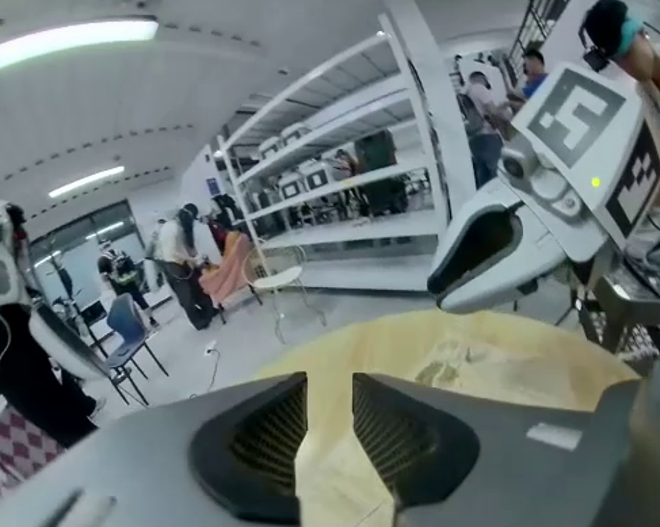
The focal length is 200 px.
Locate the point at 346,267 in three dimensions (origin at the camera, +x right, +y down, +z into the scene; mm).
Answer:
(179, 44, 2235)

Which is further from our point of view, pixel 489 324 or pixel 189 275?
pixel 189 275

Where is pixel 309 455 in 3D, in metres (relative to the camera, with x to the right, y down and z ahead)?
(-0.021, 0.211, 0.170)

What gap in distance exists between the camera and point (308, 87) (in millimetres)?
1349

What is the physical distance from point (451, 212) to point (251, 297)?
8.403 feet

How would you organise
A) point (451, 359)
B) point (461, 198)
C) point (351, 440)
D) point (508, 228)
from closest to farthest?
point (508, 228)
point (351, 440)
point (451, 359)
point (461, 198)

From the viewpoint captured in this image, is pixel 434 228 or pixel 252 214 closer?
pixel 434 228

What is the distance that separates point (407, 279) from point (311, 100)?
1.836 metres

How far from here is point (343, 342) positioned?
344mm

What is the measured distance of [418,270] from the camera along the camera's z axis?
172.5 cm

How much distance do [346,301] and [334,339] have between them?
1.579 meters

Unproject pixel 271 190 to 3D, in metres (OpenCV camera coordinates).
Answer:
(-0.628, -0.800, 2.104)

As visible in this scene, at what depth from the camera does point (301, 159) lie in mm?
2033

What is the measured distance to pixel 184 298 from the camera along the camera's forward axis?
6.906 ft

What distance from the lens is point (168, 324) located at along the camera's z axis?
256.3cm

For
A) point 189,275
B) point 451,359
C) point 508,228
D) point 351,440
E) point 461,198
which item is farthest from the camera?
point 189,275

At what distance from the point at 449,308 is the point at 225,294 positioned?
8.043 feet

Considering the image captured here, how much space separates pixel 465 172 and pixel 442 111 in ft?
1.660

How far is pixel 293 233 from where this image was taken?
2.391m

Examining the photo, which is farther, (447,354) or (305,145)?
(305,145)

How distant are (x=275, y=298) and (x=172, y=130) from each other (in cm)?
323.9

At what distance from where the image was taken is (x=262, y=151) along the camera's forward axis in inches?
76.52

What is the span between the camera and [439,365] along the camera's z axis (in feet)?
0.769
